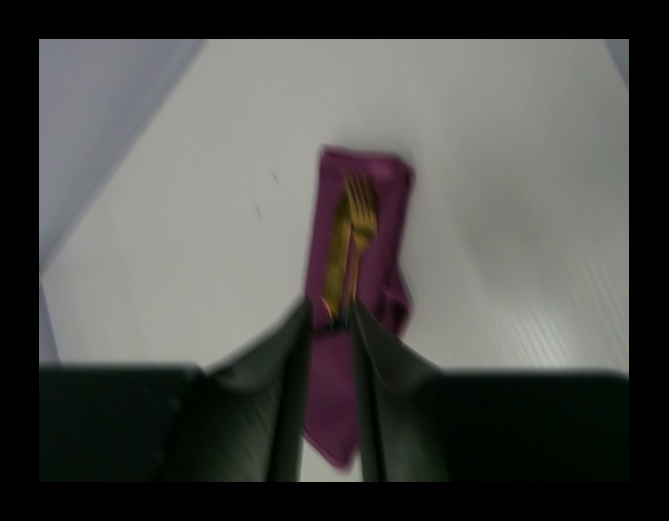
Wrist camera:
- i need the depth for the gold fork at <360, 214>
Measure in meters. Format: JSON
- {"answer_m": 0.274}
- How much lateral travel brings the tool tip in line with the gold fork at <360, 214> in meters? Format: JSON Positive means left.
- {"left_m": -0.021}
